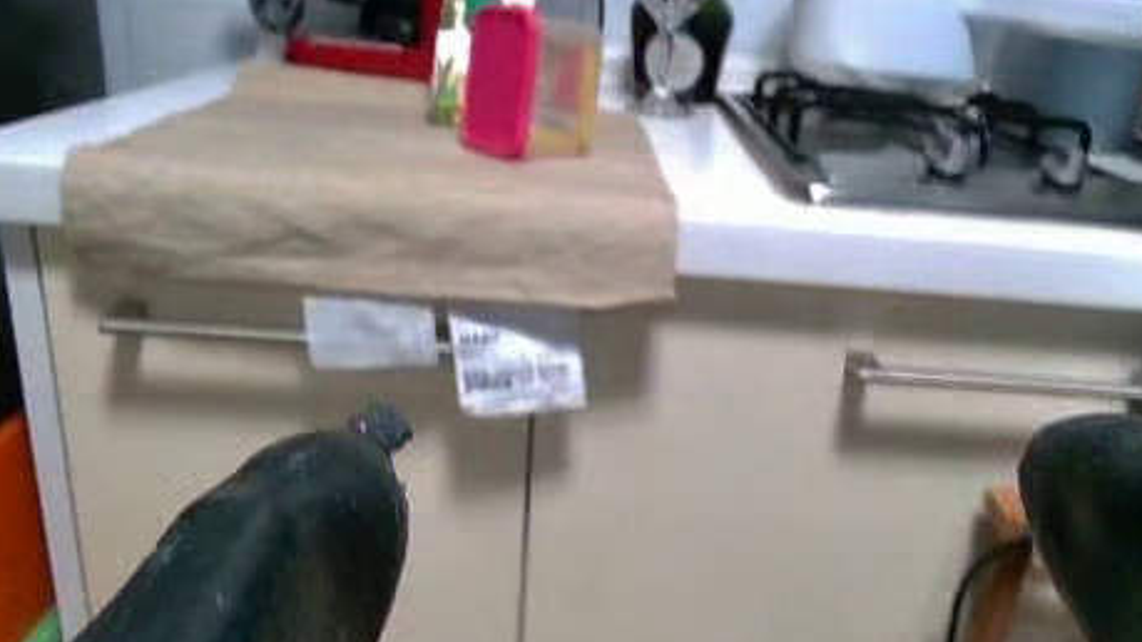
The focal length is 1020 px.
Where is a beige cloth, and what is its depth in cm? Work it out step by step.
Location: (312, 180)
Edges: (67, 162), (673, 205)
Size in the image = √((673 − 67)² + (205 − 162)²) = 608 px
Real size ≈ 32.2 cm
Distance = focal length × real size / size in the image = 1020 × 32.2 / 608 = 54.0 cm
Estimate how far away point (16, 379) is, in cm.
66.9
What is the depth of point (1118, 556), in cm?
8.7
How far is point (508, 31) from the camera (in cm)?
61.0
